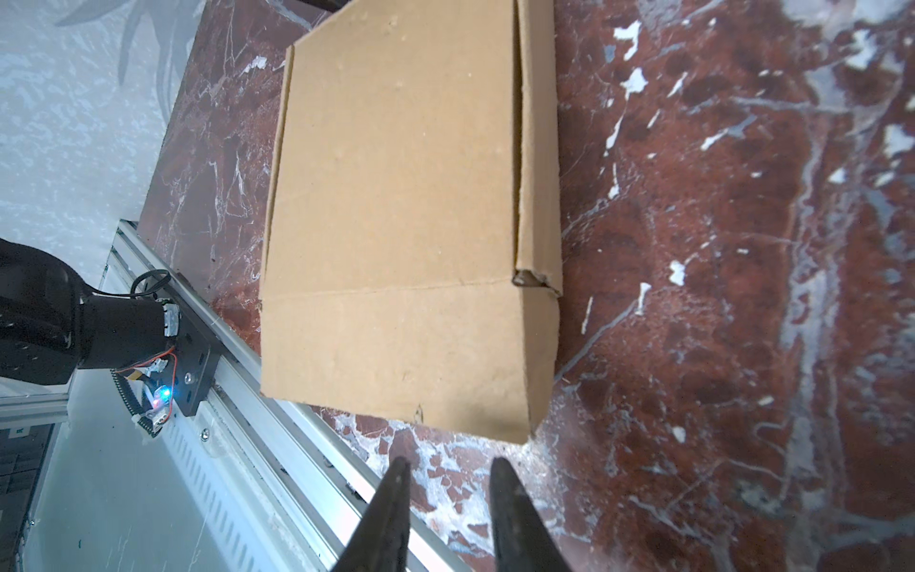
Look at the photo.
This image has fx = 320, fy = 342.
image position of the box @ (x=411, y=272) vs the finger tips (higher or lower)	Higher.
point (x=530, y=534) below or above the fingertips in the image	Below.
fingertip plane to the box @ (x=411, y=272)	5 centimeters.
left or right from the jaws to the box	Left.
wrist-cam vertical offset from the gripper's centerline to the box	4 centimeters up.
